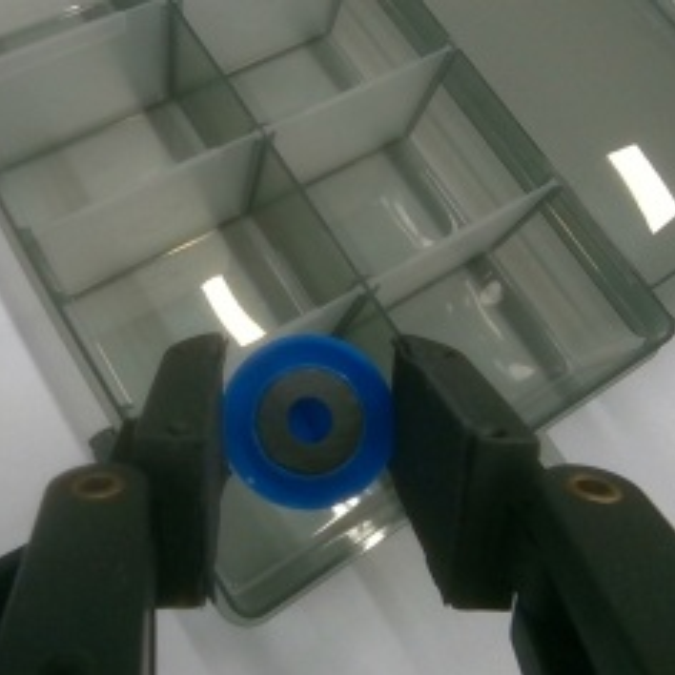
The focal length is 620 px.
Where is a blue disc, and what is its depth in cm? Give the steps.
Position in the image: (307, 358)
Endpoints: (308, 336), (308, 507)
Apparent size = 507 - 336 = 171 px
True size ≈ 2.4 cm
Distance = focal length · true size / apparent size = 620 · 2.4 / 171 = 8.7 cm
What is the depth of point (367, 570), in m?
0.168
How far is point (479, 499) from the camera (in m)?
0.069
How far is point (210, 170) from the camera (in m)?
0.157
